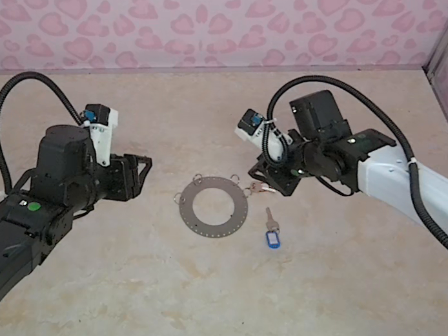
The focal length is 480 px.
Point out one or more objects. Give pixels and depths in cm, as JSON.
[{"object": "key with blue tag", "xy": [273, 241], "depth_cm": 92.9}]
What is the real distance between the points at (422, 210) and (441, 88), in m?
0.87
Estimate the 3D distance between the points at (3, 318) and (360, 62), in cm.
100.5
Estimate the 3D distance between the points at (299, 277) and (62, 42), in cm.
76.0
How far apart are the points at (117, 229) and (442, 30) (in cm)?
90.1
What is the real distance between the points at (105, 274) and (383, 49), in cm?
86.0
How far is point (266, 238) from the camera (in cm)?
93.6
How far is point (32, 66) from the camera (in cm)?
125.0
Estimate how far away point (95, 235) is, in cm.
95.3
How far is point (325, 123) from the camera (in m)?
0.70
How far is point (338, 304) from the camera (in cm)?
86.1
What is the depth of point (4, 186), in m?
0.64
